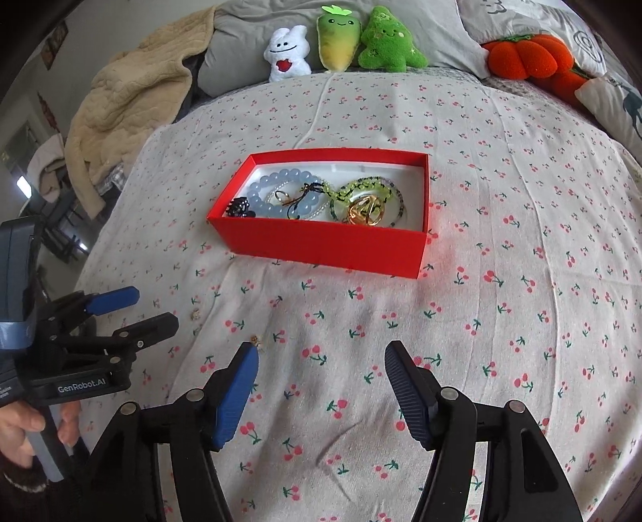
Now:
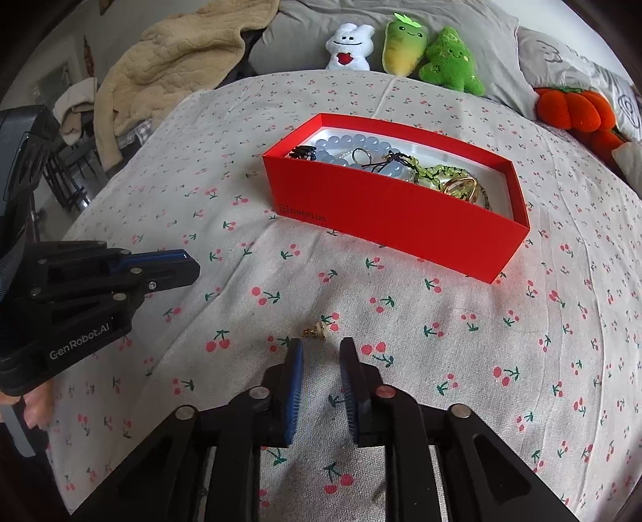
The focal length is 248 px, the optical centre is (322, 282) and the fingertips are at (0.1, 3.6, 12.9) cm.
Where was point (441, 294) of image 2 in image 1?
[363, 300]
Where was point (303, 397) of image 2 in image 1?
[267, 394]
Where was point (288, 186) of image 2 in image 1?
[232, 236]
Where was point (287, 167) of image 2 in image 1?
[226, 224]
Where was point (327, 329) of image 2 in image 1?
[277, 343]
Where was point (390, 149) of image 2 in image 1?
[308, 178]
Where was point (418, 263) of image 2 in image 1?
[345, 275]
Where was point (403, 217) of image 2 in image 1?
[319, 245]
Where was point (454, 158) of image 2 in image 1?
[371, 167]
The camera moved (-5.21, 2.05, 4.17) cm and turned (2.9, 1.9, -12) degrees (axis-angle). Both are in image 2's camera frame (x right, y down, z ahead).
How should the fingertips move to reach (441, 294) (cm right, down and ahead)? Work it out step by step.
Match in image 1: (363, 300)
Lens distortion: too large to triangulate
Depth by eye ≈ 13.9 cm
Right of the camera ≈ 7.3 cm
Down from the camera ≈ 0.7 cm
From the fingertips = (right, down, depth) - fingertips = (7.3, 0.7, 13.9) - (0.1, 3.6, 12.9) = (7.2, -2.9, 1.0) cm
Between the fingers? no
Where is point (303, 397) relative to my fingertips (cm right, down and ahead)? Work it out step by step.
Match in image 1: (267, 394)
Lens distortion: too large to triangulate
Depth by eye ≈ 11.4 cm
Right of the camera ≈ -1.0 cm
Down from the camera ≈ 5.7 cm
From the fingertips = (right, down, depth) - fingertips = (-1.0, 5.7, 11.4) - (0.1, 3.6, 12.9) = (-1.1, 2.1, -1.5) cm
Between the fingers? maybe
